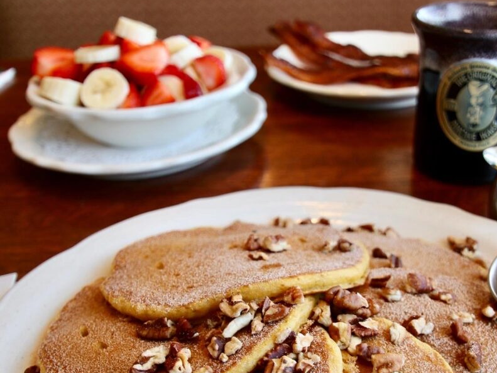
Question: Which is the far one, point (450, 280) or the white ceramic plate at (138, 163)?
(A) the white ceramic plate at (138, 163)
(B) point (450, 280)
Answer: A

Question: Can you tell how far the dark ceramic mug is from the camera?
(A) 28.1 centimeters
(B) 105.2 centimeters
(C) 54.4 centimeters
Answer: C

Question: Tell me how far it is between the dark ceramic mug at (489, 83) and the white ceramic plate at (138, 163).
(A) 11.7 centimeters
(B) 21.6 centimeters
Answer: B

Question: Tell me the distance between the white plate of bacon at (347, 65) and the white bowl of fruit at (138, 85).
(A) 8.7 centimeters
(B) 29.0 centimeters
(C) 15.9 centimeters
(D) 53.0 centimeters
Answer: C

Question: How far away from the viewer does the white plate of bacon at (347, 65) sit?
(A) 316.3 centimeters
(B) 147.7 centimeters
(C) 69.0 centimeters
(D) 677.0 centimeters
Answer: C

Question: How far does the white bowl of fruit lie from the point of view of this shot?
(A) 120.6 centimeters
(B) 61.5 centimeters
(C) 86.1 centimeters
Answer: B

